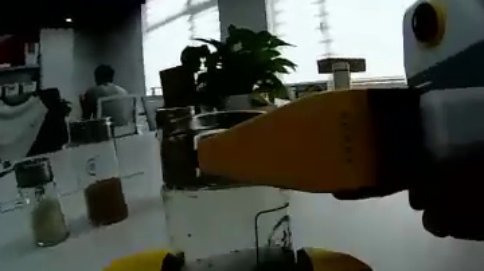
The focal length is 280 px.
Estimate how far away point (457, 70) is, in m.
0.10
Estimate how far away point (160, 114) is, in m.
0.36
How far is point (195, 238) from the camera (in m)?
0.09
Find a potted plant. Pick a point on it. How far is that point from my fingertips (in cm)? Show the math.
Where the fingertips would meet: pixel (234, 236), depth ≈ 12.4 cm
Potted plant: pixel (237, 69), depth ≈ 88.7 cm
Forward = object depth - fingertip depth = 88.7 - 12.4 = 76.3 cm
Right of the fingertips ≈ -0.5 cm
Down from the fingertips ≈ -23.7 cm
Distance = √(forward² + right² + down²) = √(76.3² + (-0.5)² + (-23.7)²) = 79.9 cm
